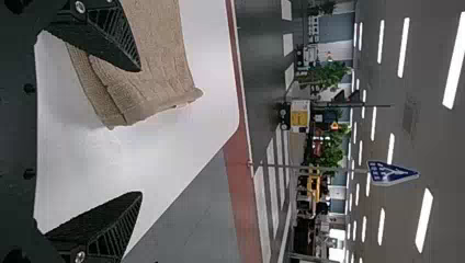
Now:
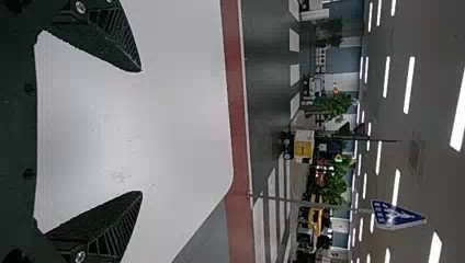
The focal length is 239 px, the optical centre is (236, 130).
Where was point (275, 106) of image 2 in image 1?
[270, 79]
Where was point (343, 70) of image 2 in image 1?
[337, 39]
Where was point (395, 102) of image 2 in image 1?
[389, 67]
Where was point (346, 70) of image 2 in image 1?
[339, 38]
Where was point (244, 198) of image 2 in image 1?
[244, 168]
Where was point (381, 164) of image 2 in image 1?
[375, 130]
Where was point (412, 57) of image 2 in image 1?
[407, 18]
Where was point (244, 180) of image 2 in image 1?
[243, 150]
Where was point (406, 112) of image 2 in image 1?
[400, 76]
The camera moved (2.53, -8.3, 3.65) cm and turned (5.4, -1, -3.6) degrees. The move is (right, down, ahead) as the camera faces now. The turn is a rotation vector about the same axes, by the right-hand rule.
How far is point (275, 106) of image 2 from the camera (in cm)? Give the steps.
Same point in image 1: (270, 79)
Lens distortion: small
With the camera's turn undone = (270, 79) rotated by (-5.4, 1, 3.6) degrees = (276, 104)
Parallax in y = 104 - 106 = -2 px, too small to triangulate
Depth ≈ 489.2 cm
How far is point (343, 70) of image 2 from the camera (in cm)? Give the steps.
Same point in image 1: (337, 39)
Lens distortion: small
With the camera's turn undone = (337, 39) rotated by (-5.4, 1, 3.6) degrees = (344, 70)
Parallax in x = 344 - 343 = 1 px, too small to triangulate
Depth ≈ 1348.0 cm
